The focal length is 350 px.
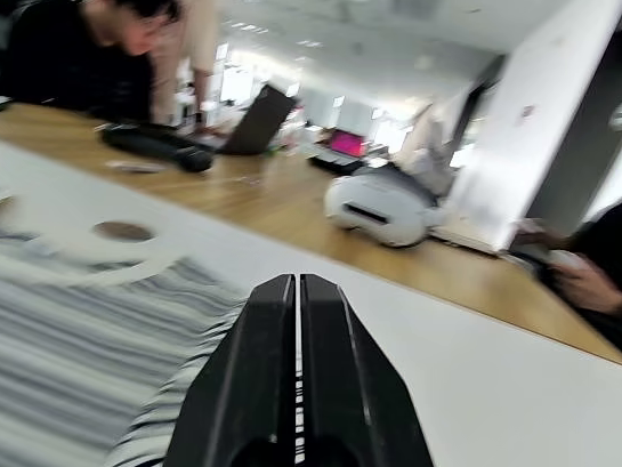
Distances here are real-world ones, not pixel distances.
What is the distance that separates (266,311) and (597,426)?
0.294 meters

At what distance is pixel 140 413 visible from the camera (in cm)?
14.1

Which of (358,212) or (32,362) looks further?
(358,212)

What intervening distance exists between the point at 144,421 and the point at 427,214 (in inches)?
18.73

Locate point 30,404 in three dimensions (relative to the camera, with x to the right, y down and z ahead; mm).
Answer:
(-112, 68, 130)

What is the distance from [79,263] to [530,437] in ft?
1.042

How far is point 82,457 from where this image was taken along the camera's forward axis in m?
0.118

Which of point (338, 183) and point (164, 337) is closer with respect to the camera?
point (164, 337)

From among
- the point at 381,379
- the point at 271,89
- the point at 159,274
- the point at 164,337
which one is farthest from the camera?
the point at 271,89

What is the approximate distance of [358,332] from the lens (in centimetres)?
6.8

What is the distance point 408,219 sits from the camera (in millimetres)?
522

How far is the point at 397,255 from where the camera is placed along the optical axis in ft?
1.690

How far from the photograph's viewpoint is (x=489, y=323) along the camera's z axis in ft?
1.197

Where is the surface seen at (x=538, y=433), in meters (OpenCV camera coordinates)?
(0.143, 0.125, 0.211)

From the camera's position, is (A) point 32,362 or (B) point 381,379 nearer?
(B) point 381,379

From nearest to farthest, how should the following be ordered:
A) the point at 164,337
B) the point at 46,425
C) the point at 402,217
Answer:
the point at 46,425
the point at 164,337
the point at 402,217

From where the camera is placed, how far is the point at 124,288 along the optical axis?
8.95 inches

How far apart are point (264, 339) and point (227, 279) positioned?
229 mm

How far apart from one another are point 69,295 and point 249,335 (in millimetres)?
192

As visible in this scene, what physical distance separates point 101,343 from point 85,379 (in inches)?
1.02

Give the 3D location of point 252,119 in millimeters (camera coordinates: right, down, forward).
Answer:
(-166, -322, 1012)

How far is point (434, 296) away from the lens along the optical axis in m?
0.399

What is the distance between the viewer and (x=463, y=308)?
387 mm
